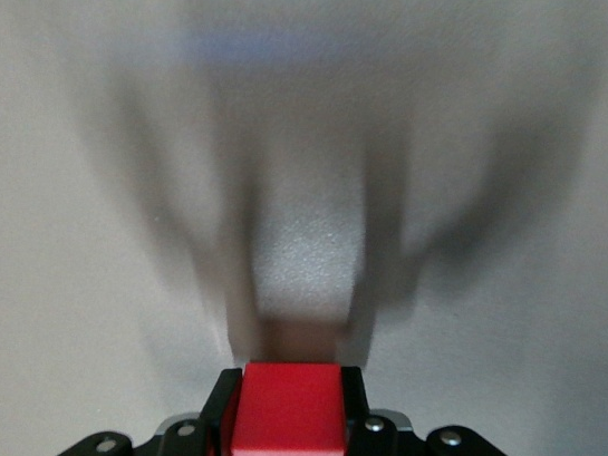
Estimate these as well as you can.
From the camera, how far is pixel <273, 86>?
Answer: 12cm.
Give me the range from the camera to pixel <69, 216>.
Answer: 14cm.
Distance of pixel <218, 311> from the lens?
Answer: 16cm.
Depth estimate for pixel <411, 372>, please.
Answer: 16cm.
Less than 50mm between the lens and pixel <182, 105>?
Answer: No.
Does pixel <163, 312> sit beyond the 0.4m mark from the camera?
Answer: No.
